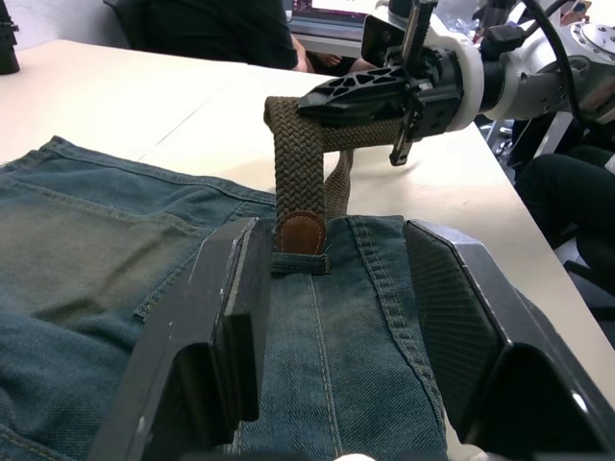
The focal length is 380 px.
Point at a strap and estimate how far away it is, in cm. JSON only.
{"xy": [302, 141], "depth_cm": 24.0}
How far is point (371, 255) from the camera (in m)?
0.267
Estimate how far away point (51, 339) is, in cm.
19.6
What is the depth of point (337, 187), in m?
0.318
